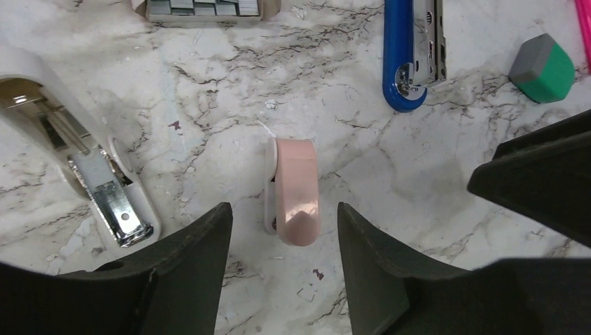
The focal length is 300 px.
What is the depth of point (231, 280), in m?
0.194
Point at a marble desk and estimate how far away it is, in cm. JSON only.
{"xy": [209, 105], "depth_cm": 19.0}
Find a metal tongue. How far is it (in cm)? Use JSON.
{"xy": [114, 202], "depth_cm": 15.8}
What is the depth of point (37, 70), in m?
0.108
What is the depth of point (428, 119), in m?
0.244
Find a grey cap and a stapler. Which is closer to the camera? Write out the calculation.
Grey cap: pixel (532, 58), depth: about 25.9 cm
Stapler: pixel (408, 63), depth: about 22.2 cm
Depths: 22.2 < 25.9
Closer: stapler
